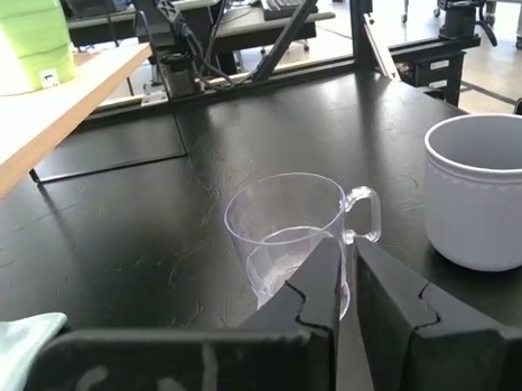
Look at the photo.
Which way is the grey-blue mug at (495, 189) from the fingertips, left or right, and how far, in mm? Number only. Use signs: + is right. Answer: 95
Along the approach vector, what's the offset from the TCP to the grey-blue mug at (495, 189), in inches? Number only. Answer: 4.0
